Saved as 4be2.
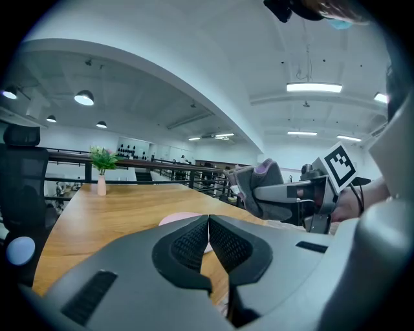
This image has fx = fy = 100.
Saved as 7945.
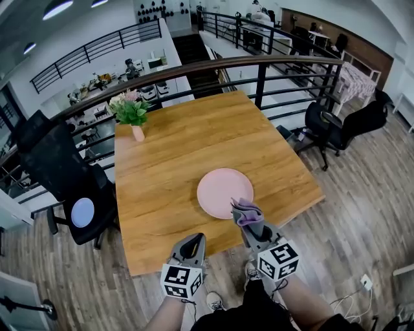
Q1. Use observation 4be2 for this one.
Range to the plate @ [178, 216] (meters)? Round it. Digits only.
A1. 0.4

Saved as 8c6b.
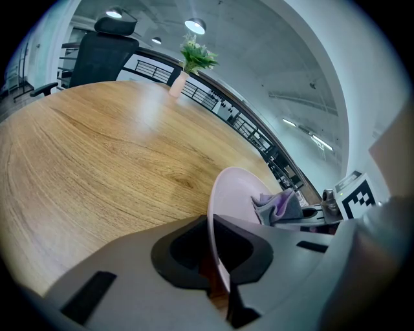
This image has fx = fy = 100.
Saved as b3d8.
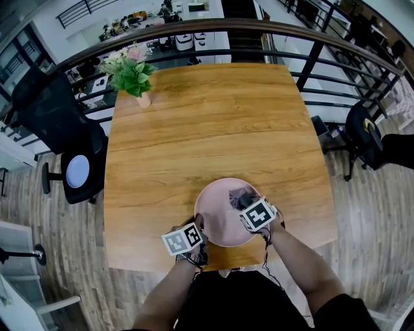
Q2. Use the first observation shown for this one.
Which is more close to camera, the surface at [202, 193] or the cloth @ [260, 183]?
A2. cloth @ [260, 183]

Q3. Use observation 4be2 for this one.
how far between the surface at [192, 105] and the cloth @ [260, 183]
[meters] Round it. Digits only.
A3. 3.4

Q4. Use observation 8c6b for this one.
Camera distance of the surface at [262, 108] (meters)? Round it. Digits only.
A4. 4.4

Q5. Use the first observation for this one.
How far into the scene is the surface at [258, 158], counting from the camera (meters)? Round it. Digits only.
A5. 4.9

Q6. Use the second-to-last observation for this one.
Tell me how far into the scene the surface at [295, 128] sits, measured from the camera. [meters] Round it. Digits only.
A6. 3.9

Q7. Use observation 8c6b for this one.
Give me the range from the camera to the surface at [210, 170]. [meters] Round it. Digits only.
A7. 0.2

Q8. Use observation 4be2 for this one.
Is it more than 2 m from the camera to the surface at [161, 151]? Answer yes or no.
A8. yes

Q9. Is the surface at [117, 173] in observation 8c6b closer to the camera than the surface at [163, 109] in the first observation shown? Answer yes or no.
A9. yes

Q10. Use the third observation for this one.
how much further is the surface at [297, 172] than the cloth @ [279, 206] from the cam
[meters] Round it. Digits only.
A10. 1.0

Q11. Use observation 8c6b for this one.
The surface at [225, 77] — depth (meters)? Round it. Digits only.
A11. 3.7

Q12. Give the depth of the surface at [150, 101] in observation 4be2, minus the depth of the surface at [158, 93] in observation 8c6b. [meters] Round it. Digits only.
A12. 2.8

